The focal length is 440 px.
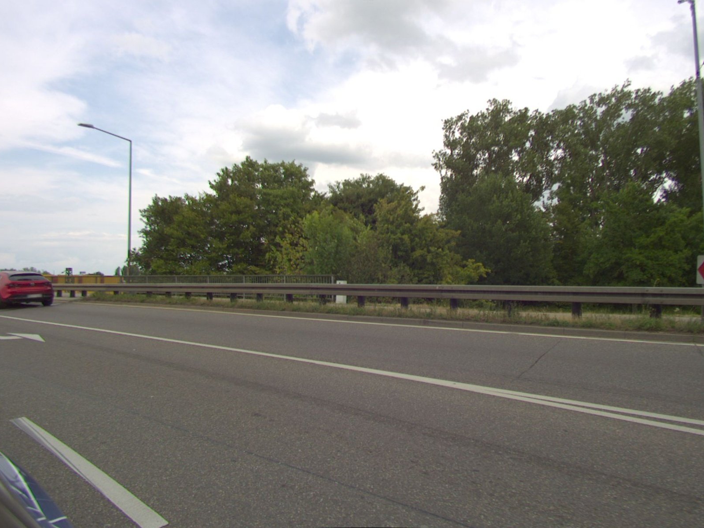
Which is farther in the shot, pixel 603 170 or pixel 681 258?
pixel 603 170

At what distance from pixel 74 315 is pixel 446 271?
13499mm

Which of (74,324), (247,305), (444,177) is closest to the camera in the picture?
(74,324)

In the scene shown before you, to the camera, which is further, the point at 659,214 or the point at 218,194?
the point at 659,214

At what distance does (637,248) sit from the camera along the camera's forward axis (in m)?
37.7

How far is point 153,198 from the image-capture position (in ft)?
95.1

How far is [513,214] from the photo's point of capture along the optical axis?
3819 cm

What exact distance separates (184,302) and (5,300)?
7.53 metres

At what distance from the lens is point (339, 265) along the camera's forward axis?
16.6 m

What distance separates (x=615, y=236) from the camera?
1514 inches

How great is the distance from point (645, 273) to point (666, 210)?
6880 millimetres

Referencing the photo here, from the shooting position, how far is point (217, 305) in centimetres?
1368

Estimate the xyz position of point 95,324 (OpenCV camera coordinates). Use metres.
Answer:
(-5.64, 1.28, 9.93)

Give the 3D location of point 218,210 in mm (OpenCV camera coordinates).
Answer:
(-7584, -2959, 25345)

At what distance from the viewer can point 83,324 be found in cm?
993

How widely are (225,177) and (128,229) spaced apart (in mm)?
5990

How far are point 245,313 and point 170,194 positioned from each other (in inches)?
708

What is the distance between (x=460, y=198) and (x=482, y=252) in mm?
5290

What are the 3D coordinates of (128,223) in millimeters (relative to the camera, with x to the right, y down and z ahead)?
(-12357, -2171, 24923)

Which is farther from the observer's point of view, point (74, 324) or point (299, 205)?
point (299, 205)

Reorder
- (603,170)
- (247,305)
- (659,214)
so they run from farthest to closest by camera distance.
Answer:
(603,170)
(659,214)
(247,305)

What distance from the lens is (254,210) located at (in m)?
25.9

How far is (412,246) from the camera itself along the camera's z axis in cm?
1965
